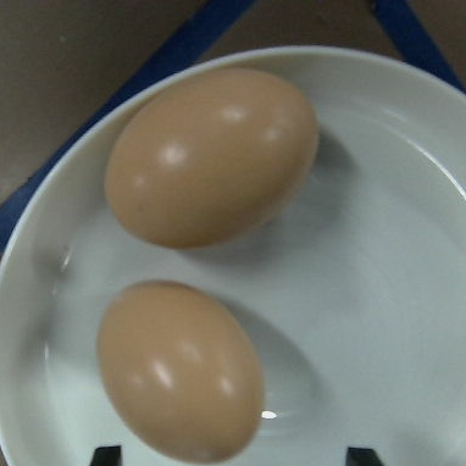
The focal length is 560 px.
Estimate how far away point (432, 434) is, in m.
0.201
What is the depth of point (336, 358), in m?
0.190
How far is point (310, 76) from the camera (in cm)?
15.8
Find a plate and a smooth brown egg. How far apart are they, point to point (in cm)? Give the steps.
Plate: at (398, 299), depth ≈ 18.6 cm
Smooth brown egg: at (178, 360), depth ≈ 14.8 cm
Difference across the image ≈ 7.4 cm
Depth difference = 18.6 − 14.8 = 3.8 cm
Straight-line distance = √(difference across the image² + depth difference²) = √(7.4² + 3.8²) = 8.3 cm
